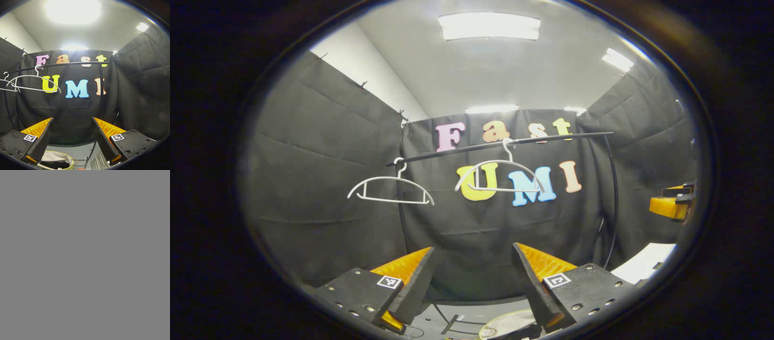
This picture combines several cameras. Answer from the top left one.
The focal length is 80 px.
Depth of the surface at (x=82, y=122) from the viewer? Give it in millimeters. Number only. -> 993
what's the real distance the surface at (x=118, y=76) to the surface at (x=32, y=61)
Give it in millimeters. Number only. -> 1577
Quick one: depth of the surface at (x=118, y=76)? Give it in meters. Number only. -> 1.178
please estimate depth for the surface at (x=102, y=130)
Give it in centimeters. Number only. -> 9.4
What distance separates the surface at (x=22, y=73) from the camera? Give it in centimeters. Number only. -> 99.0
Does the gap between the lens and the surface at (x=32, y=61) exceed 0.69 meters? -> Yes.
